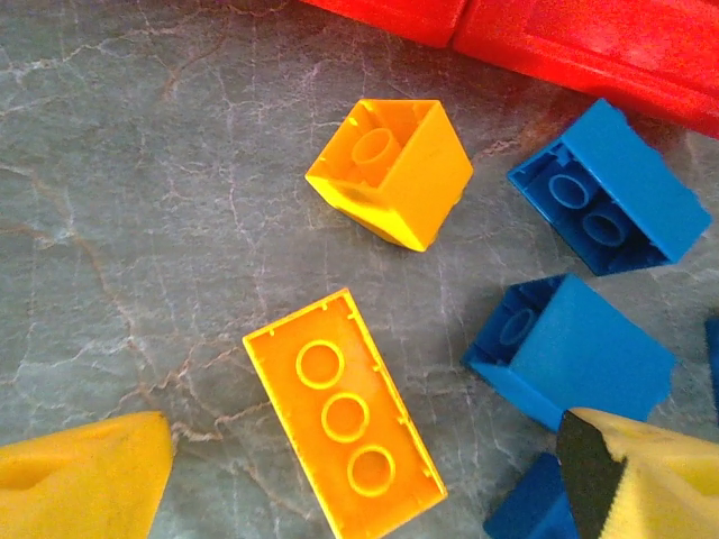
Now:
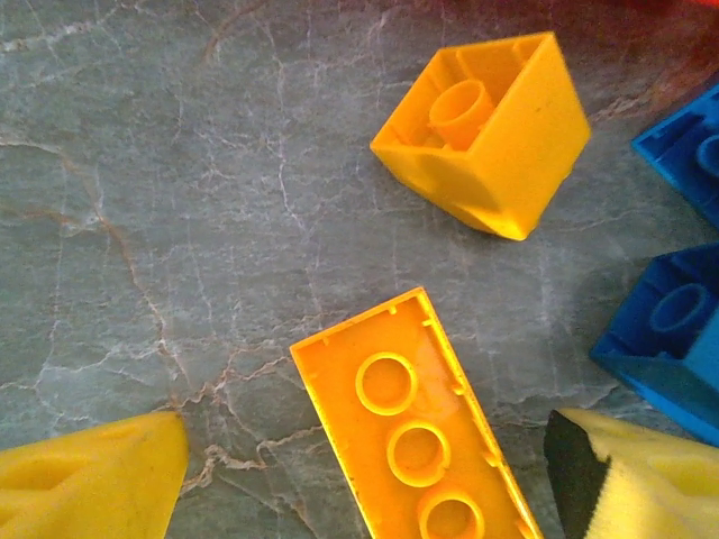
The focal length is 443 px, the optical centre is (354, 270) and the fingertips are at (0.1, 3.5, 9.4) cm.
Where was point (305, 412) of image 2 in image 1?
[254, 392]
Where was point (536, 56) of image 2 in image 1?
[429, 116]
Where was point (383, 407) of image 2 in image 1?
[318, 382]
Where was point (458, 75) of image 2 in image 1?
[374, 122]
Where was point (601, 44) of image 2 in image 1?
[485, 97]
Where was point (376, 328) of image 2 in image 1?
[312, 321]
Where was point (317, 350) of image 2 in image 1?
[264, 340]
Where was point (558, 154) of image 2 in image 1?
[448, 188]
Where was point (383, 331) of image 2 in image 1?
[317, 324]
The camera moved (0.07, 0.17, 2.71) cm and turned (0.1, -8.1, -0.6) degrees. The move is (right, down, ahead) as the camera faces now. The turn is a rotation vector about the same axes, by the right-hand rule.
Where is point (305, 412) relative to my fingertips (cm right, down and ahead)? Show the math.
Same point in image 1: (254, 392)
Lens distortion: small
With the camera's turn undone = (254, 392) rotated by (-0.1, 8.1, 0.6) degrees = (317, 389)
Parallax in y = 389 - 412 = -23 px
Pixels from centre = 389 - 270 = 119 px
Depth = (focal length × move down - pixels from centre × move ahead) / parallax = (443 × 0.17 - 119 × 2.71) / (-23) = (75.31 - 322.49) / (-23) = -247.18 / (-23) = 10.7 cm
Right of the camera = (x - centre x) × depth / focal length = (305 - 354) × 10.7 / 443 = -1.2 cm
Down from the camera = (y - centre y) × depth / focal length = (412 - 270) × 10.7 / 443 = 3.4 cm
From the fingertips = (right, down, depth) - fingertips = (-1.2, 3.4, 10.7) - (0.1, 3.5, 9.4) = (-1.3, -0.1, 1.3) cm
Would the fingertips close on that exact spot? maybe
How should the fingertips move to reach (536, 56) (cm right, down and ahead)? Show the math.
Same point in image 1: (429, 116)
Lens distortion: small
With the camera's turn undone = (429, 116) rotated by (-0.1, 8.1, 0.6) degrees = (497, 113)
Parallax in y = 113 - 56 = 57 px
Pixels from centre = 113 - 270 = -157 px
Depth = (focal length × move down - pixels from centre × move ahead) / parallax = (443 × 0.17 - (-157) × 2.71) / 57 = (75.31 - (-425.47)) / 57 = 500.78 / 57 = 8.8 cm
Right of the camera = (x - centre x) × depth / focal length = (536 - 354) × 8.8 / 443 = 3.6 cm
Down from the camera = (y - centre y) × depth / focal length = (56 - 270) × 8.8 / 443 = -4.3 cm
From the fingertips = (right, down, depth) - fingertips = (3.6, -4.3, 8.8) - (0.1, 3.5, 9.4) = (3.5, -7.8, -0.6) cm
Would the fingertips close on that exact spot? no
